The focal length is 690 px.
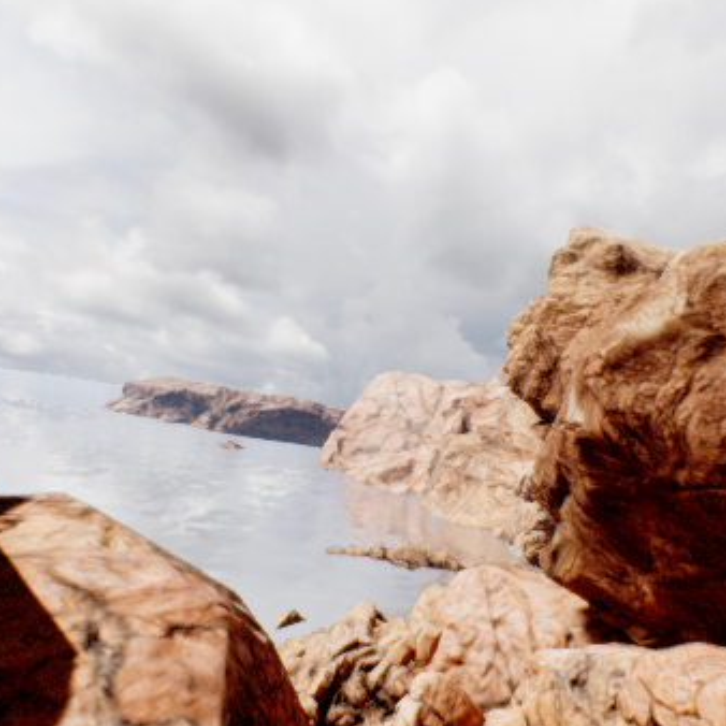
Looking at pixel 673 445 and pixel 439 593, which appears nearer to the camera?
pixel 673 445

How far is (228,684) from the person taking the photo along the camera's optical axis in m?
11.2

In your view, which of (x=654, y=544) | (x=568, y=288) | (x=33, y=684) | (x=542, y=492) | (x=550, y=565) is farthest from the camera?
(x=568, y=288)

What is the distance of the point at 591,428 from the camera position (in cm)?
2611

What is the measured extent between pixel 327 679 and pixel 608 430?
76.2 feet

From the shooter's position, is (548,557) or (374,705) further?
(374,705)

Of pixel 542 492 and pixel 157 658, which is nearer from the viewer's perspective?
pixel 157 658

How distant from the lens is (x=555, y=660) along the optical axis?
102 feet

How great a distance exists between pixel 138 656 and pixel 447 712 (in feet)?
86.2

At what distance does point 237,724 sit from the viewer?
10.7 m

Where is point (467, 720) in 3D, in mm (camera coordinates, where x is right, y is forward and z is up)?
(5160, 32925, -17711)

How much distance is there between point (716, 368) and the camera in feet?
74.8

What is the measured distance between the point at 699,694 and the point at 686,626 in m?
5.47

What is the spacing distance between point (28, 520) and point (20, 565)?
2531mm

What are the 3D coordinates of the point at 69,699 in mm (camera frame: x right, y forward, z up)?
(-4248, 9719, -4905)

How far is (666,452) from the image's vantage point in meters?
23.9

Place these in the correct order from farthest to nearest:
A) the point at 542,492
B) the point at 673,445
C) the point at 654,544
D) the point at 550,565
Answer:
the point at 542,492, the point at 550,565, the point at 654,544, the point at 673,445

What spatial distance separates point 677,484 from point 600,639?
502 inches

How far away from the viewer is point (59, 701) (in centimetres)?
962

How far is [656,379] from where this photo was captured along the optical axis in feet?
80.1

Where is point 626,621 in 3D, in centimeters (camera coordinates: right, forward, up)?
(1120, 2862, -1108)

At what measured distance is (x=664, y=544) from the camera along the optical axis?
25.7 m

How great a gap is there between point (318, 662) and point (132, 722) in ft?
111
